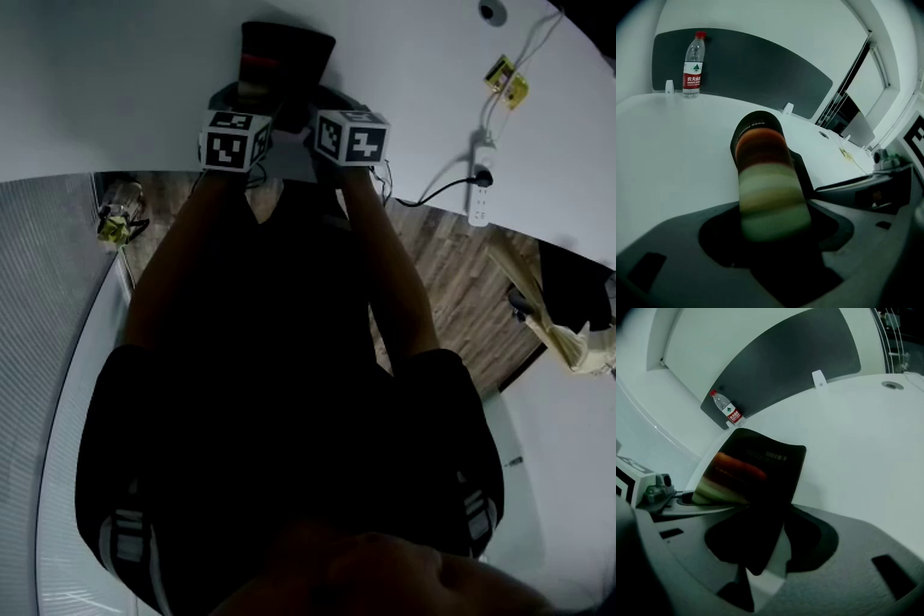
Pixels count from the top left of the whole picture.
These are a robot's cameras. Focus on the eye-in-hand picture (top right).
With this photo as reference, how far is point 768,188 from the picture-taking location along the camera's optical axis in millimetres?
77

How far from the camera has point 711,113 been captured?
0.215 m

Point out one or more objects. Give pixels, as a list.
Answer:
- water bottle (692, 64)
- dark partition panel (758, 67)

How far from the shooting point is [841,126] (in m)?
0.961

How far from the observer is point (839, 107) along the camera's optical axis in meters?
0.712

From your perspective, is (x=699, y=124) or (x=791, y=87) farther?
(x=791, y=87)

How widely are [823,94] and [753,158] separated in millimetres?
483

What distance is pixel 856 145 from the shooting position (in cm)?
73.5

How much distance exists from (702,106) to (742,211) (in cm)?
30.2

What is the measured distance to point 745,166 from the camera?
97 millimetres

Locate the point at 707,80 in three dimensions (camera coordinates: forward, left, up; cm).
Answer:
(24.8, 24.2, 27.5)

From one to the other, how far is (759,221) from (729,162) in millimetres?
102

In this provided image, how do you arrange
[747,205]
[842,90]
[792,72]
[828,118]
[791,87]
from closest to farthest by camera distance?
[747,205] < [792,72] < [791,87] < [842,90] < [828,118]

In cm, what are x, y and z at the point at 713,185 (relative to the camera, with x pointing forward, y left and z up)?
(10.8, 7.6, -4.2)

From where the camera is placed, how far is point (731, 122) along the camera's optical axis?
0.215 meters

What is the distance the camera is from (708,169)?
0.390 feet

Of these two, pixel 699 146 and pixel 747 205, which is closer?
pixel 747 205

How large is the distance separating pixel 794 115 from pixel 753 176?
1.447ft
